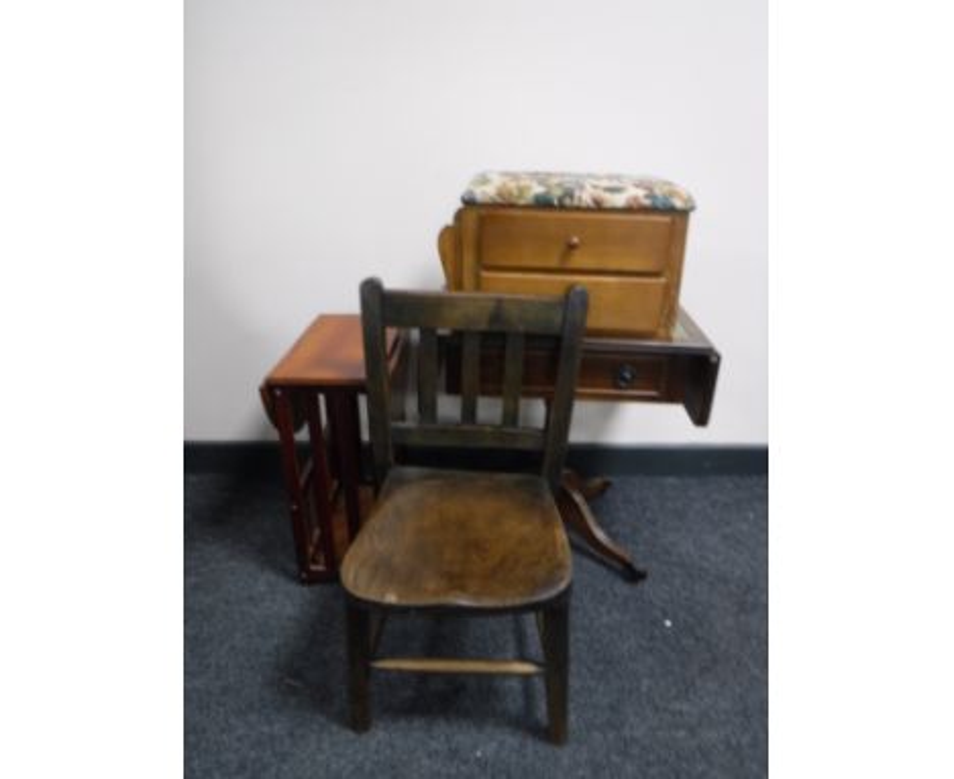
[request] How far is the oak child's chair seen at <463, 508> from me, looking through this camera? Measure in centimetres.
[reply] Approximately 111.3 centimetres
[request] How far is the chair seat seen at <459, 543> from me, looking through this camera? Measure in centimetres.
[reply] Approximately 103.7 centimetres
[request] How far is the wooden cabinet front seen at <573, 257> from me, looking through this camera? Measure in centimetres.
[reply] Approximately 114.0 centimetres
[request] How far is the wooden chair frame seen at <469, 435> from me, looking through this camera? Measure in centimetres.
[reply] Approximately 114.1 centimetres
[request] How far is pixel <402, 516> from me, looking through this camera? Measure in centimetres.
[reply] Approximately 109.0 centimetres
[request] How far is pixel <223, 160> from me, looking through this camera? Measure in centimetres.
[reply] Approximately 150.5 centimetres
